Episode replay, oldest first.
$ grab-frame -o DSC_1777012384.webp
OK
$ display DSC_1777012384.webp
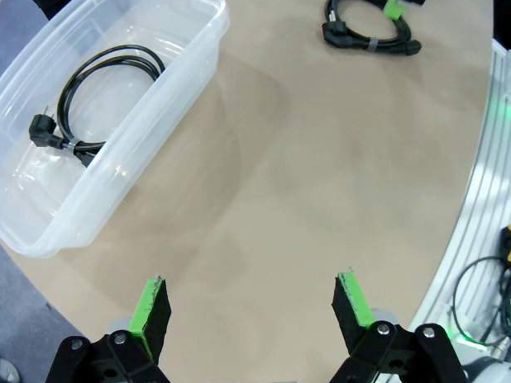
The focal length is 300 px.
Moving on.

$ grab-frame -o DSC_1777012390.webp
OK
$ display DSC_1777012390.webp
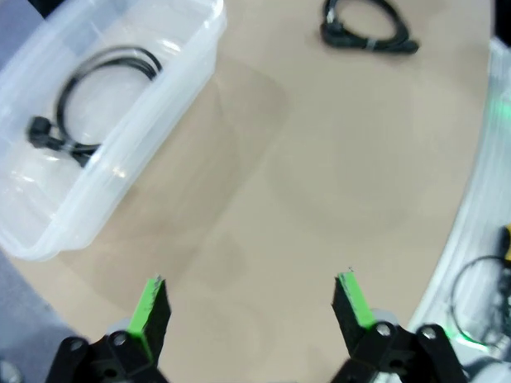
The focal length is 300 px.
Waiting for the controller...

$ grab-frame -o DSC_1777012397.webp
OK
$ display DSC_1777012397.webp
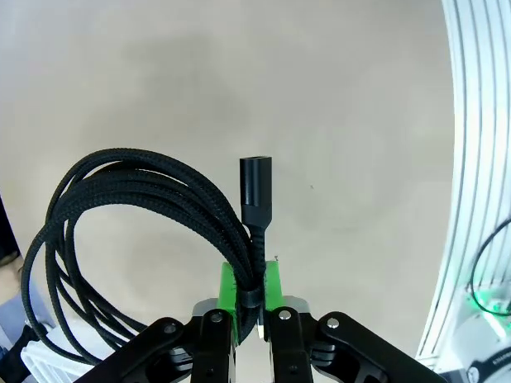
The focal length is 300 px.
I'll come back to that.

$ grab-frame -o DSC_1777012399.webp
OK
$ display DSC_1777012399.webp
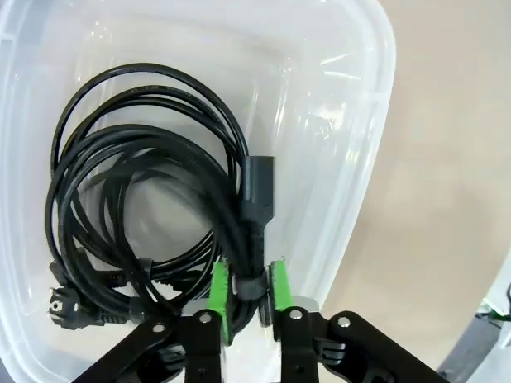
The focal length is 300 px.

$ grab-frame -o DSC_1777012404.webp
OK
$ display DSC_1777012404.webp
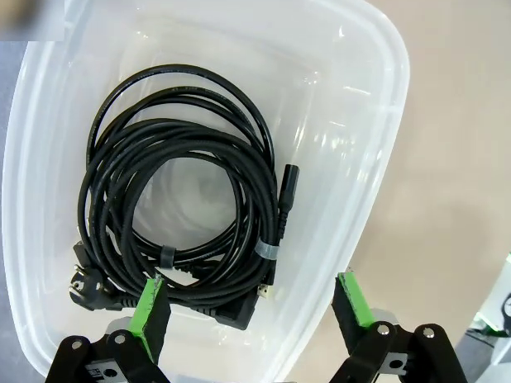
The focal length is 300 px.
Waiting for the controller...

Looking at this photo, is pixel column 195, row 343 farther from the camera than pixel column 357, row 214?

yes

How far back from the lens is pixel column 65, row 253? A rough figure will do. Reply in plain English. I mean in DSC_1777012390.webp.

The picture puts pixel column 65, row 253 at a depth of 31 cm.

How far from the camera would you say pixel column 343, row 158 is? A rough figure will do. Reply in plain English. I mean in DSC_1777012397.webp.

Seen from the camera, pixel column 343, row 158 lies at a depth of 26 cm.

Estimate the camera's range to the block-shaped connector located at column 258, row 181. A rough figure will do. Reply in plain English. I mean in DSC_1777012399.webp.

The block-shaped connector located at column 258, row 181 sits 14 cm from the camera.

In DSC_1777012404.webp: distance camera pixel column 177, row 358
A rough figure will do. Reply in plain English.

The camera is separated from pixel column 177, row 358 by 32 cm.

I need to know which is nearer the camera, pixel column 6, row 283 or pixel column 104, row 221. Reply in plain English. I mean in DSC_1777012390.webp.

Between pixel column 6, row 283 and pixel column 104, row 221, the one closer to the camera is pixel column 104, row 221.

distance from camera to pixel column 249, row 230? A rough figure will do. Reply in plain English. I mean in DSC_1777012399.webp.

In camera coordinates, pixel column 249, row 230 has a depth of 14 cm.

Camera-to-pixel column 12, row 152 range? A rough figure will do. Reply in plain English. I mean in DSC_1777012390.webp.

Pixel column 12, row 152 lies at roughly 30 cm from the camera.

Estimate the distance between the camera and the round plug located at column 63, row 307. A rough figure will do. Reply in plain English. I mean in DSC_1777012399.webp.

The depth of the round plug located at column 63, row 307 is 19 cm.

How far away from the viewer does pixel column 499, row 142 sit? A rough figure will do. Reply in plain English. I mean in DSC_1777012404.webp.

The distance from the camera to pixel column 499, row 142 is 28 cm.

